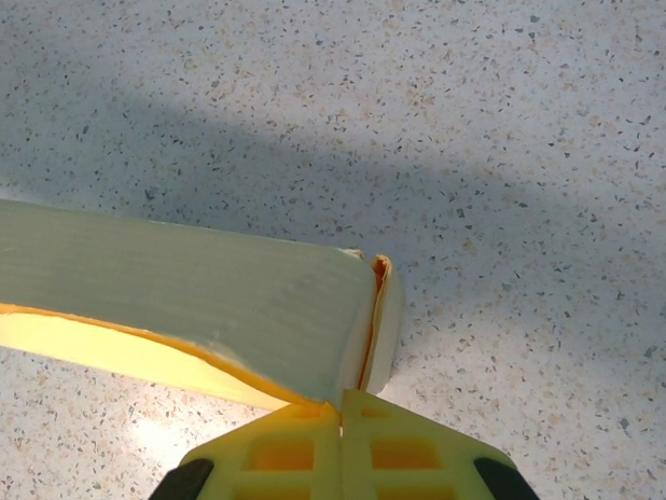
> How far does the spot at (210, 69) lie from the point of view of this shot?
24.3 centimeters
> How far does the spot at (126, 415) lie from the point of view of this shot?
21.7 centimeters
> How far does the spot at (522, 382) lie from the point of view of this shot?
18.2 centimeters
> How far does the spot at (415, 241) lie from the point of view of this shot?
20.3 centimeters
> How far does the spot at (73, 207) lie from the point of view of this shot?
24.5 centimeters
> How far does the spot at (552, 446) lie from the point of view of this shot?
17.6 centimeters
